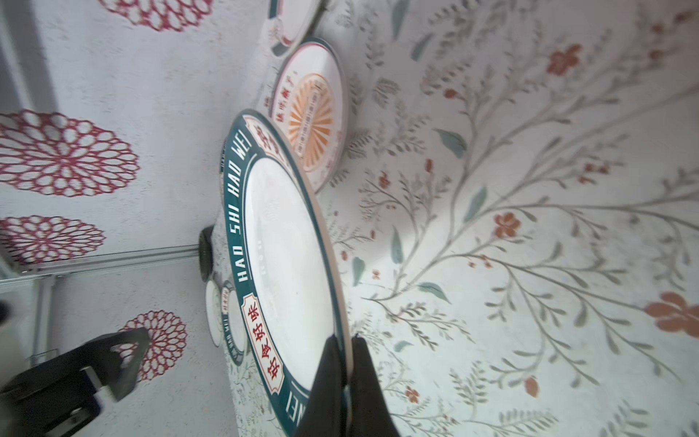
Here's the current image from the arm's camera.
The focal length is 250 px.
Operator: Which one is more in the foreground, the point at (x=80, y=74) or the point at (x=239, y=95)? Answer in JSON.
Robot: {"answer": "point at (x=80, y=74)"}
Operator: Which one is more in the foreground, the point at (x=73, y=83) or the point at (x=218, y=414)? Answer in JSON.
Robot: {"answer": "point at (x=73, y=83)"}
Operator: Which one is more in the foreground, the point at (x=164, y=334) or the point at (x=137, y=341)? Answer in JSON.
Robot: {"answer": "point at (x=137, y=341)"}
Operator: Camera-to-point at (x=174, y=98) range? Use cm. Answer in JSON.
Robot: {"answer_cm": 43.9}
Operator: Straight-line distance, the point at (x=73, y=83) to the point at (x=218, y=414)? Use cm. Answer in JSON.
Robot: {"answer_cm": 78.5}
